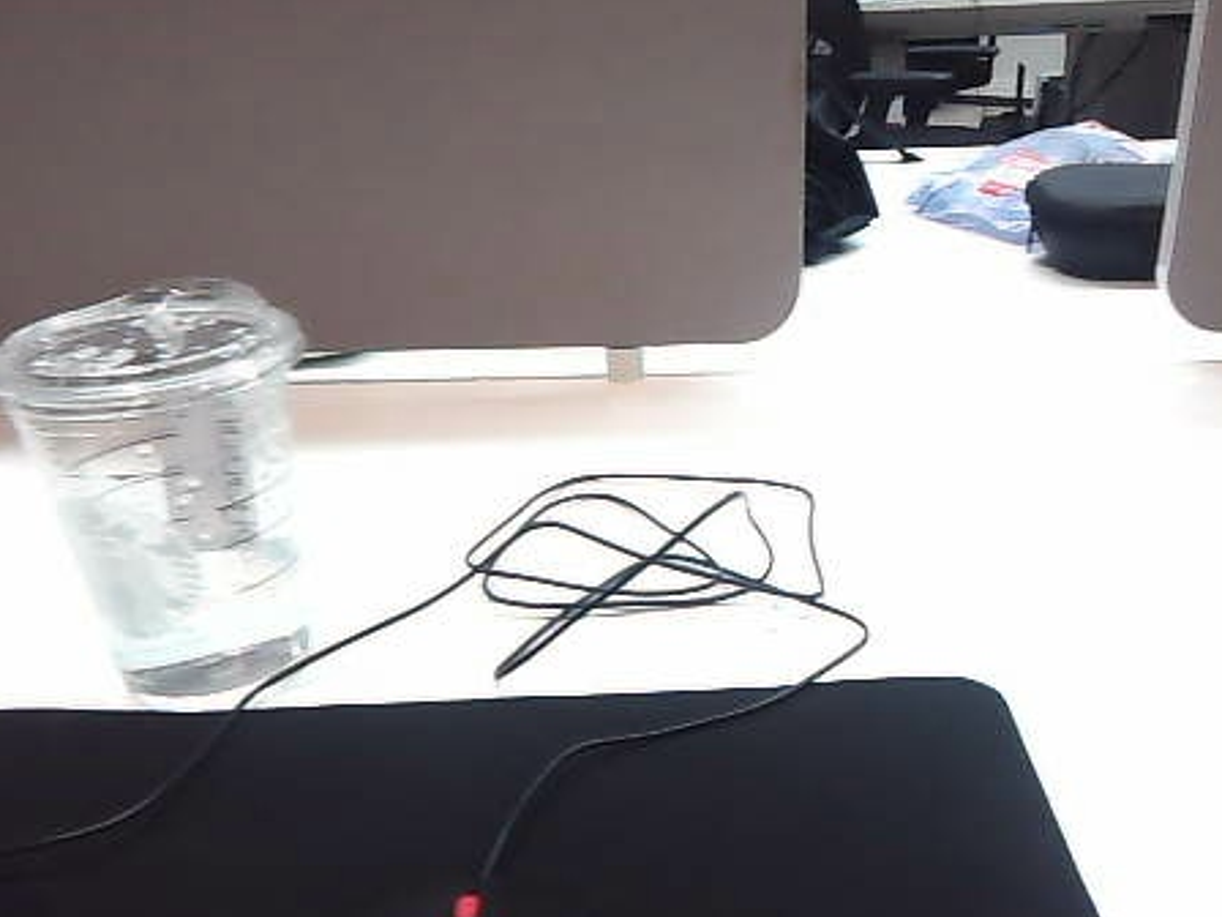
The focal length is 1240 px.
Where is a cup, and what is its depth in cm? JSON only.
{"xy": [148, 394], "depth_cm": 37.0}
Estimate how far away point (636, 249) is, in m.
0.69
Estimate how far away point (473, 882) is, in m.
0.33
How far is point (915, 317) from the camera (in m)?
0.83
